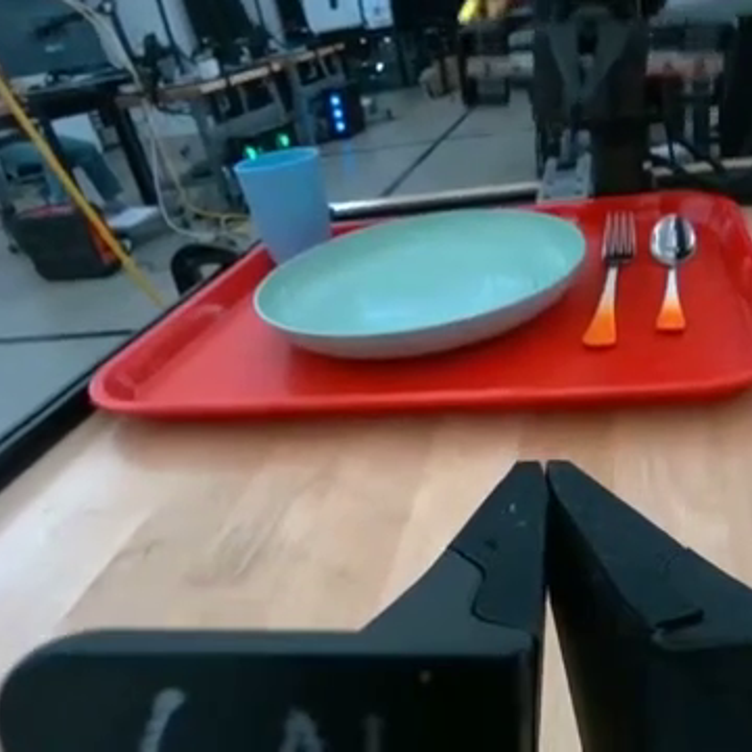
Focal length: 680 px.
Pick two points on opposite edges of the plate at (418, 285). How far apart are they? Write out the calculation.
True span ≈ 23.7 cm
Opposite edges: (259, 314), (583, 255)
Apparent span = sqrt((583 - 259)^2 + (314 - 255)^2) = 329 px
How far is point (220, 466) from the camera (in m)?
0.378
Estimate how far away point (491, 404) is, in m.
0.365
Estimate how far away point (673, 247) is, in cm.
52.9
